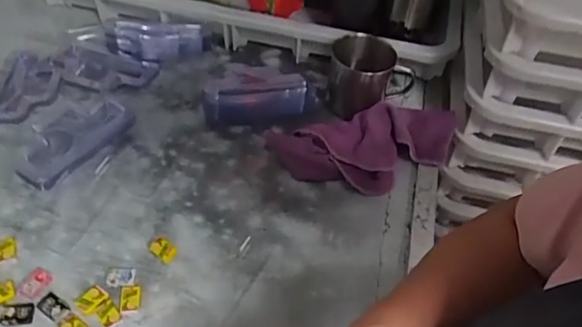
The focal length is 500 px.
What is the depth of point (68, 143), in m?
0.562
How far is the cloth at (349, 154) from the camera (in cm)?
59.3
